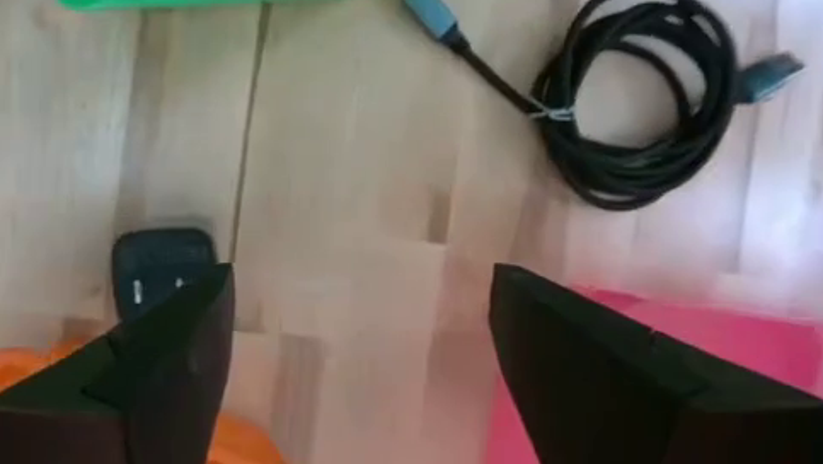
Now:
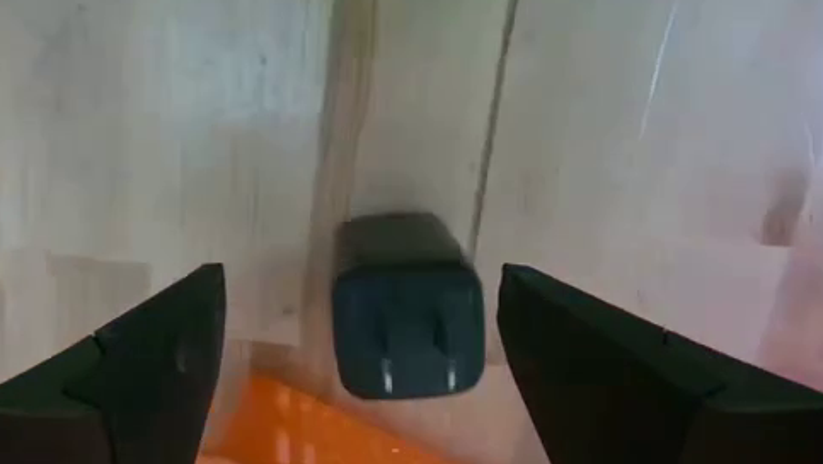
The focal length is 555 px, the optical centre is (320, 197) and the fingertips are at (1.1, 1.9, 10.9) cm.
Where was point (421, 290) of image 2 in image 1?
[170, 247]
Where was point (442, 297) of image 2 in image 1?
[186, 252]
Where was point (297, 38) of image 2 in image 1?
[107, 91]
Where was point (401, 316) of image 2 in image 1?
[157, 264]
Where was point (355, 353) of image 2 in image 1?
[124, 292]
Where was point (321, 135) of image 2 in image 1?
[123, 158]
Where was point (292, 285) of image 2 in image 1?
[99, 272]
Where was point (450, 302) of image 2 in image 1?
[191, 254]
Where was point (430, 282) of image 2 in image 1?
[176, 241]
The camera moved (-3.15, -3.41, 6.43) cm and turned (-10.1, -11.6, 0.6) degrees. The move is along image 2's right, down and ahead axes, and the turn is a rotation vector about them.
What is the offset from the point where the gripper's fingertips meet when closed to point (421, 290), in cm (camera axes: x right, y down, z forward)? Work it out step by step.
Same point in image 1: (170, 247)
Lens distortion: small
With the camera's turn undone = (170, 247) rotated by (10.1, 11.6, -0.6) degrees = (286, 149)
Disparity in y = 149 - 290 = -141 px
Pixels from centre = 149 - 197 = -48 px
Depth = (focal length * move down - pixels from centre * move ahead) / disparity = (555 * (-3.41) - (-48) * 6.43) / (-141) = (-1892.55 - (-308.64)) / (-141) = -1583.91 / (-141) = 11.2 cm
Right of the camera = (x - centre x) * depth / focal length = (421 - 320) * 11.2 / 555 = 2.0 cm
Down from the camera = (y - centre y) * depth / focal length = (290 - 197) * 11.2 / 555 = 1.9 cm
Offset = (right, down, depth) - fingertips = (2.0, 1.9, 11.2) - (1.1, 1.9, 10.9) = (0.9, 0.0, 0.3) cm
Between the fingers? yes
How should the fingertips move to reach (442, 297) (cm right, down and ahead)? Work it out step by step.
Same point in image 1: (186, 252)
Lens distortion: small
With the camera's turn undone = (186, 252) rotated by (10.1, 11.6, -0.6) degrees = (301, 154)
Disparity in y = 154 - 297 = -143 px
Pixels from centre = 154 - 197 = -43 px
Depth = (focal length * move down - pixels from centre * move ahead) / disparity = (555 * (-3.41) - (-43) * 6.43) / (-143) = (-1892.55 - (-276.49)) / (-143) = -1616.06 / (-143) = 11.3 cm
Right of the camera = (x - centre x) * depth / focal length = (442 - 320) * 11.3 / 555 = 2.5 cm
Down from the camera = (y - centre y) * depth / focal length = (297 - 197) * 11.3 / 555 = 2.0 cm
Offset = (right, down, depth) - fingertips = (2.5, 2.0, 11.3) - (1.1, 1.9, 10.9) = (1.4, 0.1, 0.4) cm
Between the fingers? yes
